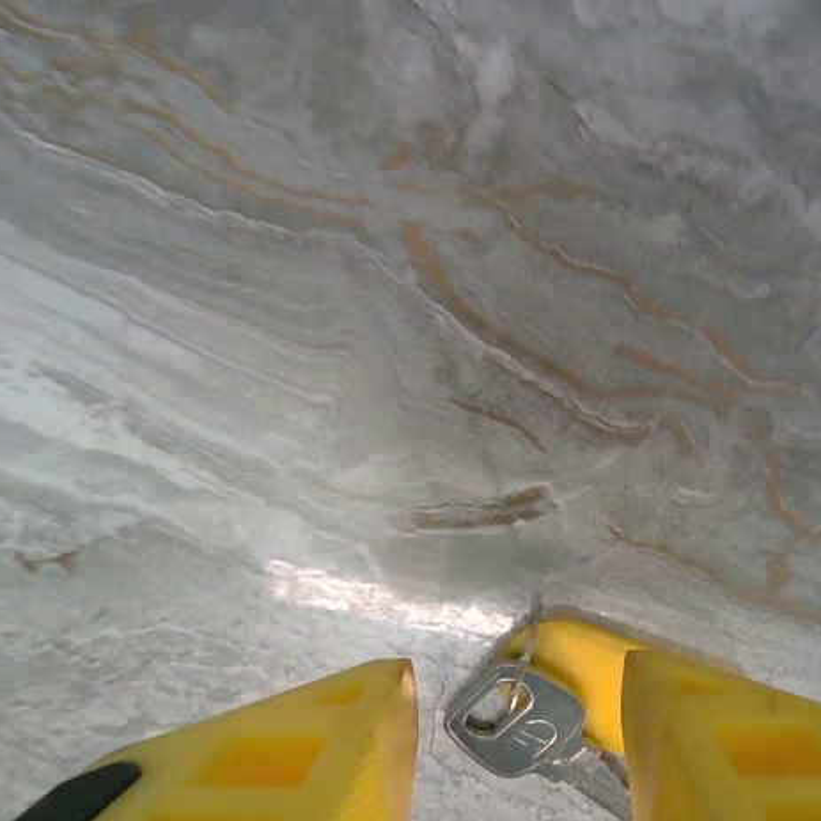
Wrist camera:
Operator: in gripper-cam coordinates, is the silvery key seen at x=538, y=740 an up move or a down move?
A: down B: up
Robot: A
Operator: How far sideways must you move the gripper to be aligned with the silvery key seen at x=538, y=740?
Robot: right: 0.4cm
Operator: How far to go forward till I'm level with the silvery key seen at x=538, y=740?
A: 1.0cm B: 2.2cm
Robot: B
